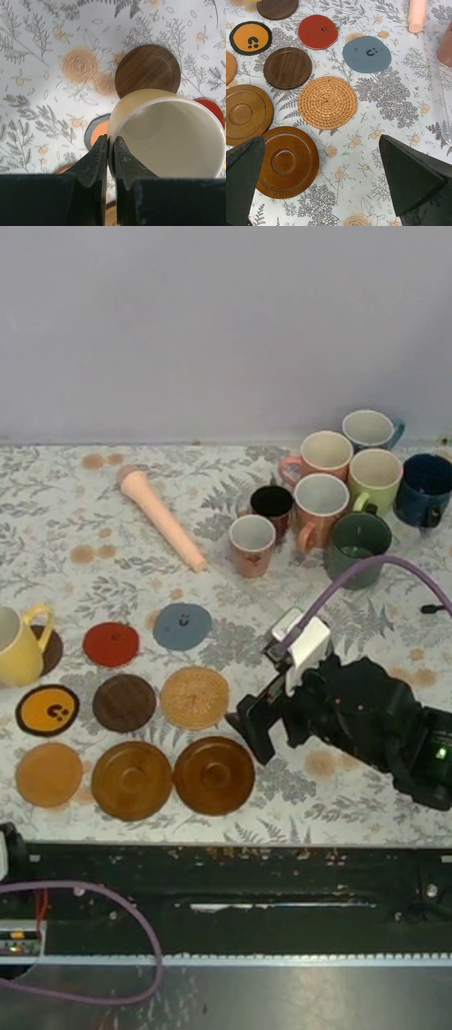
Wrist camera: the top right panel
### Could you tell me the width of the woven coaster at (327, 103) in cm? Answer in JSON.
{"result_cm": 9.9}

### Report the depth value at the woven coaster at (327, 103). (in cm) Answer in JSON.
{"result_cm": 34.5}

